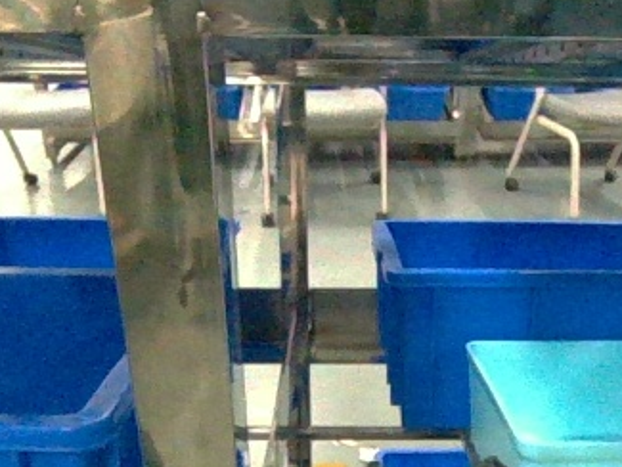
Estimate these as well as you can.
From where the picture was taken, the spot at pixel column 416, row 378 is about thirty-one inches away.
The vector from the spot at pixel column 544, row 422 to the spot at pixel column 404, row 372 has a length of six inches.
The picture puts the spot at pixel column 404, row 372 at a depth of thirty-one inches.
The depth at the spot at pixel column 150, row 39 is ten inches.
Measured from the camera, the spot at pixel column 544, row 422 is thirty inches away.
